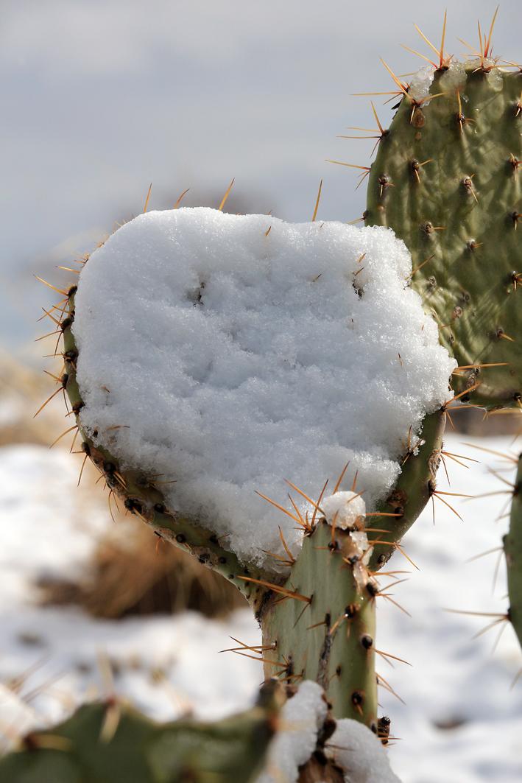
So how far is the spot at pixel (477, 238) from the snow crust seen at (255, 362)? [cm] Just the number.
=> 17
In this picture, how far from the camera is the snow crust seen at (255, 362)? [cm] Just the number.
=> 53
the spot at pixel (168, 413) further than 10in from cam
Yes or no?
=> yes
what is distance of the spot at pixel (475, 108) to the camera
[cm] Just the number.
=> 64
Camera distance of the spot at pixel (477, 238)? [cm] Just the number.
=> 64
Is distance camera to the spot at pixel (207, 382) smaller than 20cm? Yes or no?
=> no
